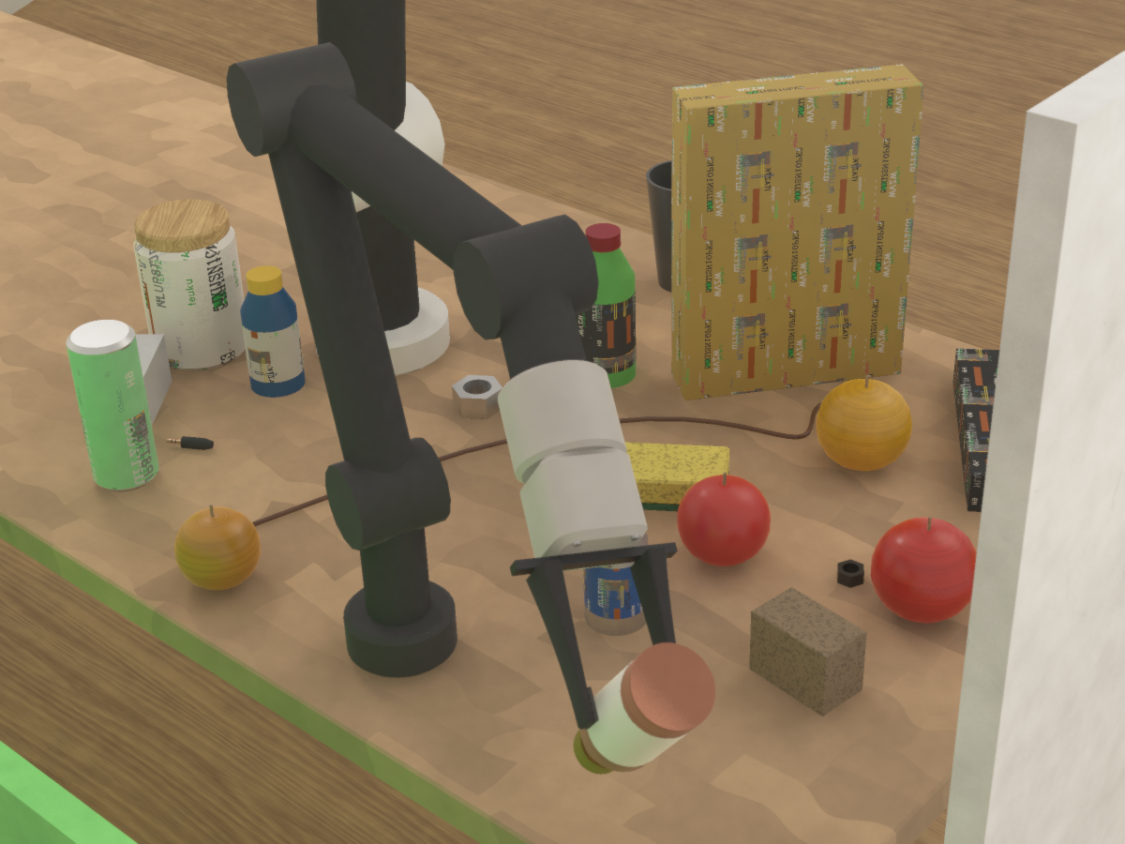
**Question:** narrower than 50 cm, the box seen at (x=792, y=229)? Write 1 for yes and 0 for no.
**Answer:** 1

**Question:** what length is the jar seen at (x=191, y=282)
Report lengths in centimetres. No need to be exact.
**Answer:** 15 cm

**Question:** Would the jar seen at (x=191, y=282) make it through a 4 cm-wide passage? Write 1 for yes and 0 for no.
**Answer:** 0

